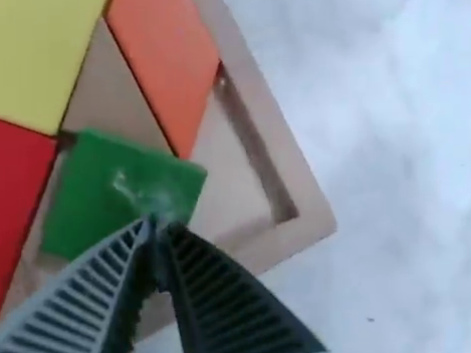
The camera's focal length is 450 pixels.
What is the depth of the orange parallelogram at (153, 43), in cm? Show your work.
True size ≈ 2.5 cm
Edge pixels: (124, 59), (200, 20)
Size in pixels = √((200 - 124)² + (59 - 20)²) = 85 px
Depth = focal length × true size / size in pixels = 450 × 2.5 / 85 = 13.2 cm
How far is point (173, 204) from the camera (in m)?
0.123
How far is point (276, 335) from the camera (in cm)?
8.4
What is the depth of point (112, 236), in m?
0.108
